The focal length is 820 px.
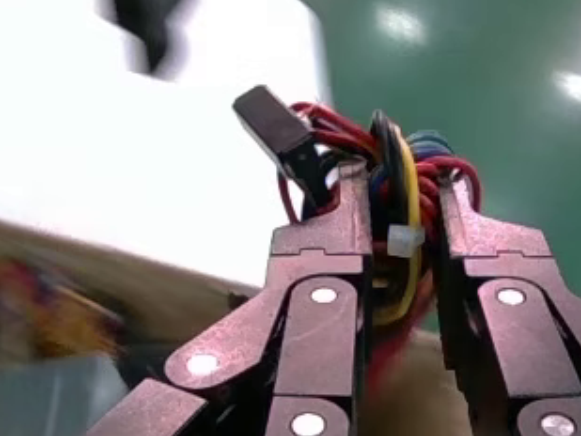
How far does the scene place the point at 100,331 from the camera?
1.508 ft

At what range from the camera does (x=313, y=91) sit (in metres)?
1.007

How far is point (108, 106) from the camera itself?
0.851 m

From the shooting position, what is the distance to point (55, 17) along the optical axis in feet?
2.932

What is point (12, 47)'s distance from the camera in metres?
0.843

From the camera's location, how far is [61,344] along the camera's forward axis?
0.442 metres

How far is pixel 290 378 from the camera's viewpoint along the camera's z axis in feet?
0.316

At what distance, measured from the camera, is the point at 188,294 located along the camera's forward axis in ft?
1.591
